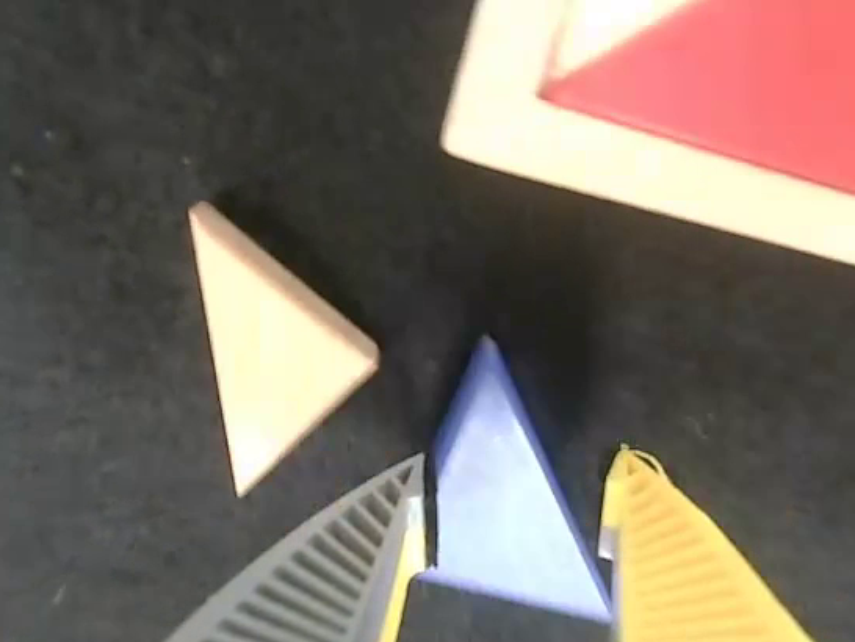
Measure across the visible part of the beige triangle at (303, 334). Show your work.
True size ≈ 2.2 cm
Endpoints: (212, 350), (355, 326)
Apparent size = √((355 - 212)² + (350 - 326)²) = 145 px
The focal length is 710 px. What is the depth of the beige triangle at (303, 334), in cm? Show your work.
Distance = focal length × true size / apparent size = 710 × 2.2 / 145 = 10.8 cm
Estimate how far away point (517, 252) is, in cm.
11.2
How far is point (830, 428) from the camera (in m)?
0.129
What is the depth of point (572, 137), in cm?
9.8
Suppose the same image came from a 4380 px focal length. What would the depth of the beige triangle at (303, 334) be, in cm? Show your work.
Distance = focal length × true size / apparent size = 4380 × 2.2 / 145 = 66.5 cm
